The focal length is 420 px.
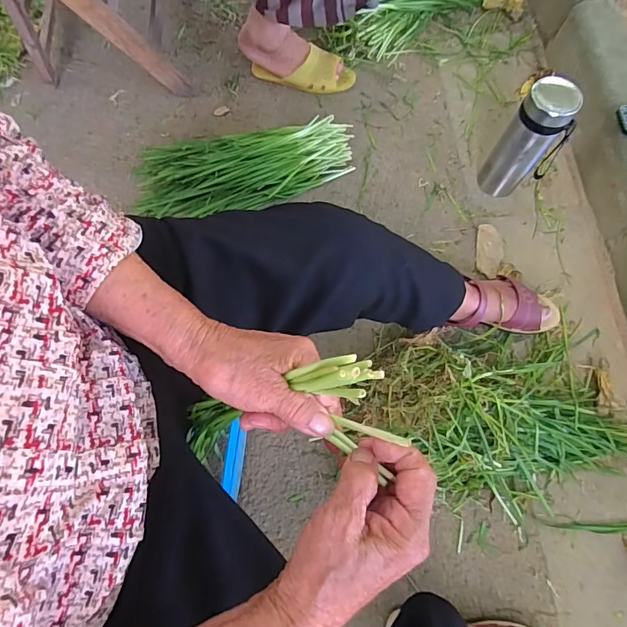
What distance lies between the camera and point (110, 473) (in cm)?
26.9

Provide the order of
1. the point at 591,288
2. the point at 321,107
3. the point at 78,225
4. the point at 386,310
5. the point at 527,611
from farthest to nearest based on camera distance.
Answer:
the point at 321,107
the point at 591,288
the point at 527,611
the point at 386,310
the point at 78,225

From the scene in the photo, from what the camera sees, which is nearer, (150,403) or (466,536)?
(150,403)

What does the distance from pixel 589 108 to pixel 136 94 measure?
98.5 cm

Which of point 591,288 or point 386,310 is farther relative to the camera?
point 591,288

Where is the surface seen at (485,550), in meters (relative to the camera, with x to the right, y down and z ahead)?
(0.285, 0.391, 0.700)

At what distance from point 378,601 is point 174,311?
0.640m

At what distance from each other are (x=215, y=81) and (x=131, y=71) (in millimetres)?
191

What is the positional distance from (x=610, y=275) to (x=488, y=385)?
38.6 cm

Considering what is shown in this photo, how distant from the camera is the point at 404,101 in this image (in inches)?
38.97

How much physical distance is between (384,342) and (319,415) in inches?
20.40

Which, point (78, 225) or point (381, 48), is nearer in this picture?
point (78, 225)

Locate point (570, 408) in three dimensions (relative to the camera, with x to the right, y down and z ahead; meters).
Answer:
(0.435, 0.161, 0.718)

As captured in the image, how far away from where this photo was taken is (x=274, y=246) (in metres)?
0.407

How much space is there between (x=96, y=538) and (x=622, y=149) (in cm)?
101.2

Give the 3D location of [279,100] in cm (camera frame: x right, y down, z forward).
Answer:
(-7.9, -49.5, 98.5)

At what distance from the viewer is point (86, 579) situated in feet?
0.827

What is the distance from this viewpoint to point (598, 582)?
68.5 centimetres

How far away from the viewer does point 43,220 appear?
0.269 meters

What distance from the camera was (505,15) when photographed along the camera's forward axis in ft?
3.521

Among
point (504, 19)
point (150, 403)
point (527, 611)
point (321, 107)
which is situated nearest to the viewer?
point (150, 403)

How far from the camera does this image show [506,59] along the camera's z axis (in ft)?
3.441

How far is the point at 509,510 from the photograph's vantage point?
2.350 feet
